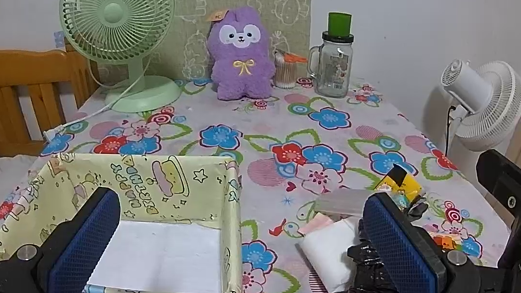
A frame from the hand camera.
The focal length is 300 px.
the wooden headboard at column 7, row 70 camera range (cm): 66.4
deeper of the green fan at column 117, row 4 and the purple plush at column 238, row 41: purple plush
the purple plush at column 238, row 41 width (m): 0.120
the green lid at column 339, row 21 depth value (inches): 23.5
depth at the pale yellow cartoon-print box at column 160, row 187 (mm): 286
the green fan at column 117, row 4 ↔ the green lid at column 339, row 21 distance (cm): 44.7
